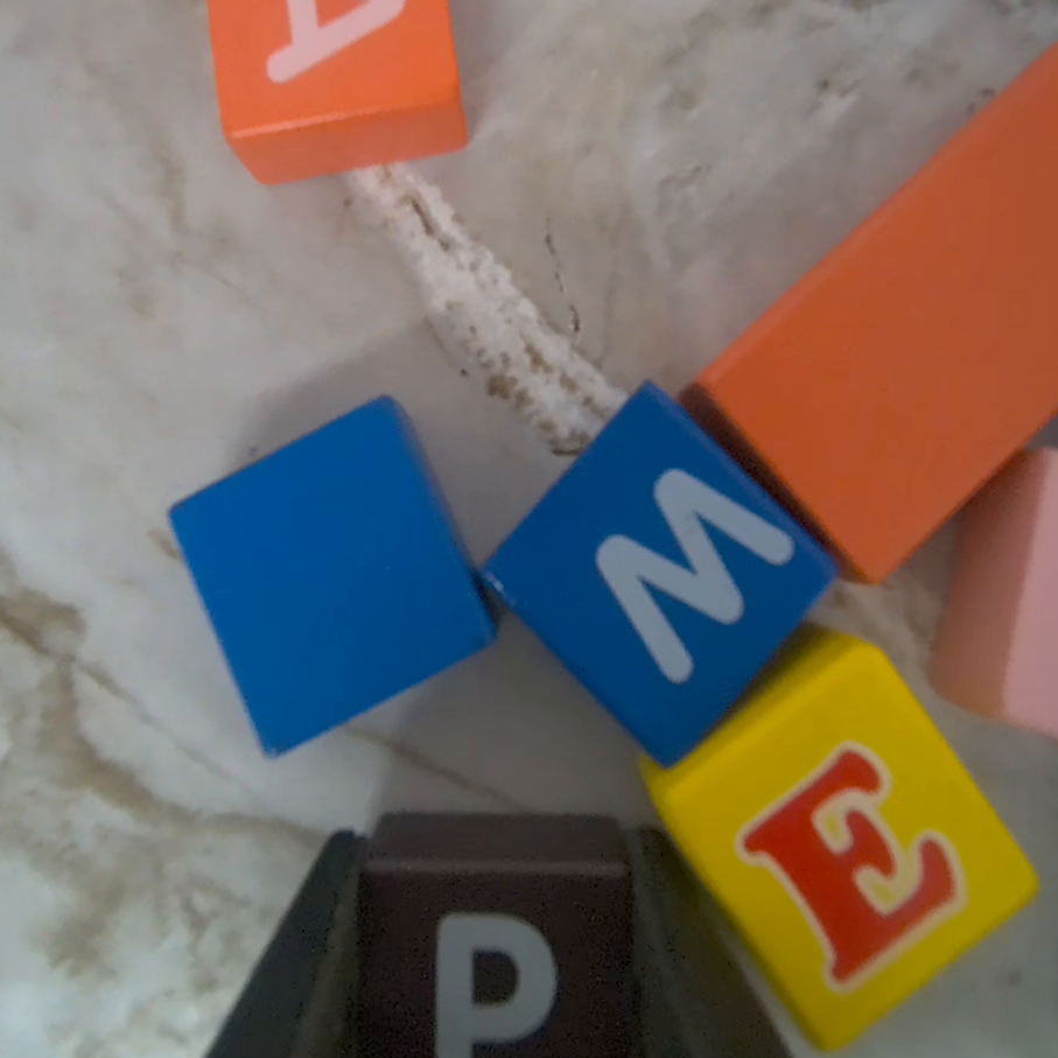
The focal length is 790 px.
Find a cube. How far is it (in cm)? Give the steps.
Position in the image: (657, 568)
Endpoints: (561, 478), (757, 671)
Apparent size = √((757 − 561)² + (671 − 478)²) = 275 px
True size ≈ 2.9 cm
Distance from the camera = focal length × true size ÷ apparent size = 790 × 2.9 ÷ 275 = 8.3 cm
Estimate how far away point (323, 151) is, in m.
0.103
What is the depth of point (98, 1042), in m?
0.100
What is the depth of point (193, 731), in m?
0.103
